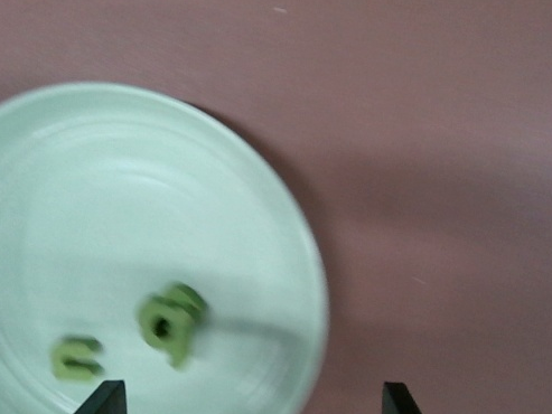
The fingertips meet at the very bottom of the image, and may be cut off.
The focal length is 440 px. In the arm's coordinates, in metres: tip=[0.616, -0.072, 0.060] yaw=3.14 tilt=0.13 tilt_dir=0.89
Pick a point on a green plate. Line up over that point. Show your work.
Green plate: at (89, 193)
Spot straight below the gripper: (269, 346)
Error right in the image ≈ -0.086 m
Error up in the image ≈ 0.078 m
Image right, in the arm's axes = (cos(yaw), sin(yaw)) = (cos(3.14), sin(3.14)) = (-1.000, 0.002)
Image up, in the arm's axes = (-sin(yaw), cos(yaw)) = (-0.002, -1.000)
Move = error right · image right + error up · image up = -0.086 · (-1.000, 0.002) + 0.078 · (-0.002, -1.000) = (0.086, -0.078) m
Target = tip + move = (0.616, -0.072) + (0.086, -0.078) = (0.702, -0.150) m
Distance to move = √(0.086² + (-0.078)²) = 0.116 m
Already lined up (within 0.02 m)? 0.116 ≥ 0.02, so no
